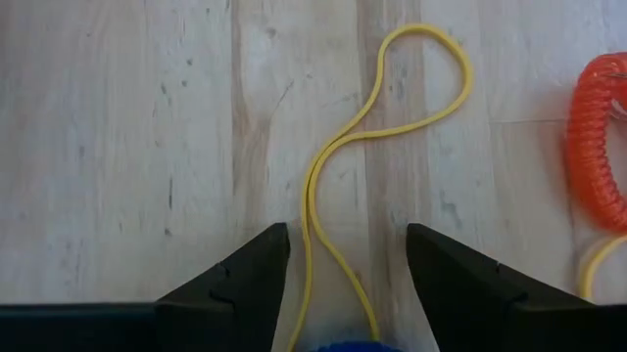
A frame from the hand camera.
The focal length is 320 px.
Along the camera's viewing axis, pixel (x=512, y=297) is 0.060 m out.
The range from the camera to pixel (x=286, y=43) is 0.120 m.
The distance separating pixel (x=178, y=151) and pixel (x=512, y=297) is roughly 0.109 m.
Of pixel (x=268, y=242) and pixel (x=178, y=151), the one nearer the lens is pixel (x=268, y=242).
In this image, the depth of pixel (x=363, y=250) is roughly 0.113 m.
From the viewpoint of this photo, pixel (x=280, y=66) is 0.119 m away.
